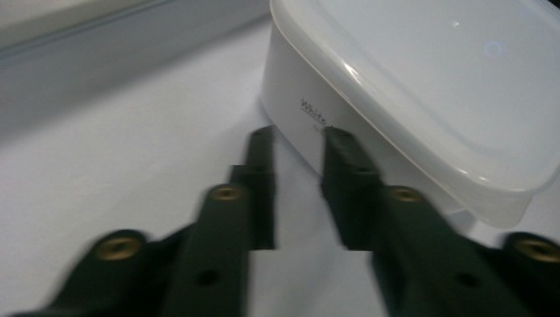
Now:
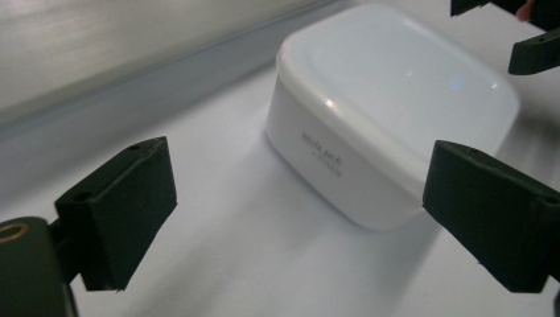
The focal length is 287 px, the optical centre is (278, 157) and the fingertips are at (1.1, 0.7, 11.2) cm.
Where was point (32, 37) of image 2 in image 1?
out of view
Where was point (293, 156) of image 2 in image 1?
[291, 129]
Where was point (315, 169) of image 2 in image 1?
[316, 149]
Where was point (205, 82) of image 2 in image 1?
[192, 33]
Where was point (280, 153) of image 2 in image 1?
[277, 126]
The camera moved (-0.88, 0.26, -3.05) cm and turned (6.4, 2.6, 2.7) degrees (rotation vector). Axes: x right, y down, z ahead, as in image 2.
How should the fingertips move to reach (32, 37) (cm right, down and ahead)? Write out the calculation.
In image 1: out of view, so can't triangulate
Estimated depth ≈ 16.7 cm
Right of the camera ≈ -14.5 cm
Down from the camera ≈ -7.1 cm
From the fingertips = (right, down, depth) - fingertips = (-14.5, -7.1, 16.7) - (1.1, 0.7, 11.2) = (-15.6, -7.8, 5.5) cm
Between the fingers? no
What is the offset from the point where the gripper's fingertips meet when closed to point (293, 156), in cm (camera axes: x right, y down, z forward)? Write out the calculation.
In image 1: (291, 129)
Lens distortion: small
With the camera's turn undone = (291, 129) rotated by (-6.4, -2.6, -2.7) degrees = (277, 161)
Parallax in x = 277 - 293 = -16 px
Pixels from centre = 277 - 278 = -1 px
Depth = (focal length · move right - pixels from centre · move ahead) / parallax = (287 · (-0.88) - (-1) · (-3.05)) / (-16) = (-252.56 - 3.05) / (-16) = -255.61 / (-16) = 16.0 cm
Right of the camera = (x - centre x) · depth / focal length = (293 - 278) · 16.0 / 287 = 0.8 cm
Down from the camera = (y - centre y) · depth / focal length = (156 - 157) · 16.0 / 287 = -0.1 cm
From the fingertips = (right, down, depth) - fingertips = (0.8, -0.1, 16.0) - (1.1, 0.7, 11.2) = (-0.3, -0.8, 4.8) cm
Between the fingers? no
